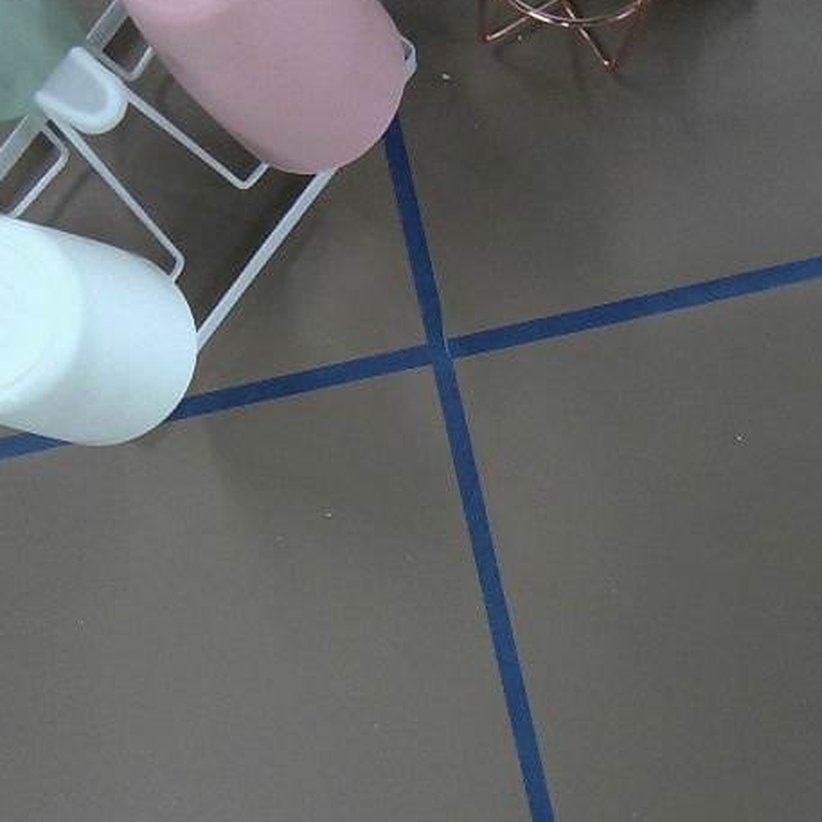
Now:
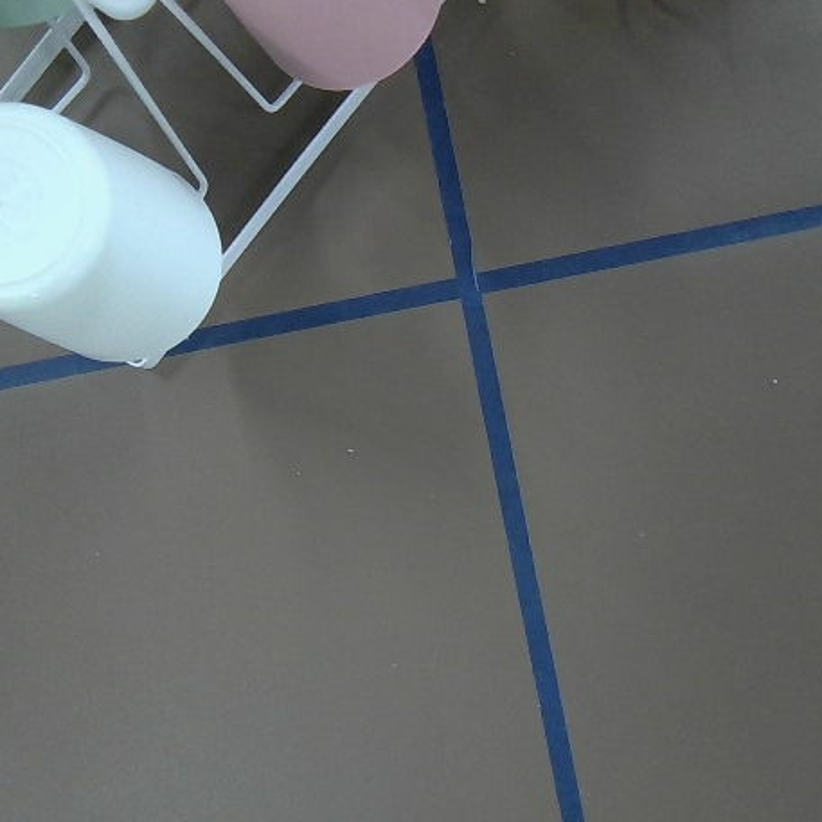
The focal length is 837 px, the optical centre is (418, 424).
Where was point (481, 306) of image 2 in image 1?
[452, 371]
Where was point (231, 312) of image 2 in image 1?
[208, 382]
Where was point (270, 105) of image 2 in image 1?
[242, 182]
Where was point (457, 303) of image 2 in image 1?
[429, 368]
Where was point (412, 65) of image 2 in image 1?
[379, 143]
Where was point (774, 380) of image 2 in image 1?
[738, 436]
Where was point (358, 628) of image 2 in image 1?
[340, 689]
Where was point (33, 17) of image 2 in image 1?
[9, 113]
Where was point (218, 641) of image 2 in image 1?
[203, 705]
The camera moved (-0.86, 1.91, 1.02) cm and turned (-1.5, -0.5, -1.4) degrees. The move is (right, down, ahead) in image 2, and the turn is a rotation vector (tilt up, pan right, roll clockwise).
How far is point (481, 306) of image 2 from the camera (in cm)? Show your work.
Match in image 1: (452, 371)
Lens distortion: small
Corrected for the turn = (452, 371) rotated by (1.5, 0.5, 1.4) degrees = (461, 350)
Shift in y = 350 - 306 = 44 px
Pixels from centre = 350 - 424 = -74 px
Depth = (focal length × move down - pixels from centre × move ahead) / shift = (837 × 1.91 - (-74) × 1.02) / 44 = (1598.67 - (-75.48)) / 44 = 1674.15 / 44 = 38.0 cm
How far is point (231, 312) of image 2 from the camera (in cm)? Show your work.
Match in image 1: (208, 382)
Lens distortion: small
Corrected for the turn = (208, 382) rotated by (1.5, 0.5, 1.4) degrees = (217, 355)
Shift in y = 355 - 312 = 43 px
Pixels from centre = 355 - 424 = -69 px
Depth = (focal length × move down - pixels from centre × move ahead) / shift = (837 × 1.91 - (-69) × 1.02) / 43 = (1598.67 - (-70.38)) / 43 = 1669.05 / 43 = 38.8 cm
